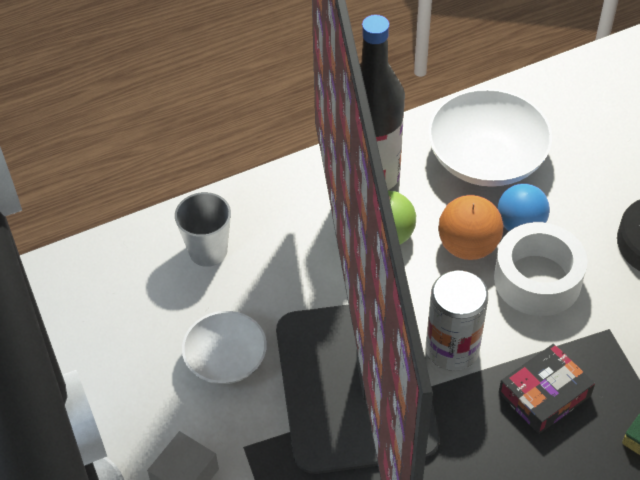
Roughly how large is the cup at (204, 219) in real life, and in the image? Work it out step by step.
True size ≈ 9.1 cm
Edge pixels: (194, 194), (221, 260)
Size in the image = sqrt((221 - 194)^2 + (260 - 194)^2) = 71 px
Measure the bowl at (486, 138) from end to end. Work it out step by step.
True size ≈ 16.3 cm
Edge pixels: (429, 138), (551, 138)
Size in the image = 551 - 429 = 122 px
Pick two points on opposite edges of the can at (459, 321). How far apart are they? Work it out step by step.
True size ≈ 6.3 cm
Edge pixels: (428, 316), (483, 325)
Size in the image = sqrt((483 - 428)^2 + (325 - 316)^2) = 56 px
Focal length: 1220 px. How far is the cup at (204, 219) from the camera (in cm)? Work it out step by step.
Depth = focal length * true size / size in the image = 1220 * 9.1 / 71 = 156.4 cm
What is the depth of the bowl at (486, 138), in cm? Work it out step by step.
Depth = focal length * true size / size in the image = 1220 * 16.3 / 122 = 163.0 cm
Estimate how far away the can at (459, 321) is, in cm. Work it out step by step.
Depth = focal length * true size / size in the image = 1220 * 6.3 / 56 = 137.2 cm
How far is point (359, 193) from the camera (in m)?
1.12
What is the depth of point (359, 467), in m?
1.39
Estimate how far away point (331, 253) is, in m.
1.58
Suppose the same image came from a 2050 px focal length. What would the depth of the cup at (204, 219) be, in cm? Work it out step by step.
Depth = focal length * true size / size in the image = 2050 * 9.1 / 71 = 262.7 cm
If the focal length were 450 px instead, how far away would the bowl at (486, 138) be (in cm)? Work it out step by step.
Depth = focal length * true size / size in the image = 450 * 16.3 / 122 = 60.1 cm
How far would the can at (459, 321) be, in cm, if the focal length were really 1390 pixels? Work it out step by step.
Depth = focal length * true size / size in the image = 1390 * 6.3 / 56 = 156.4 cm
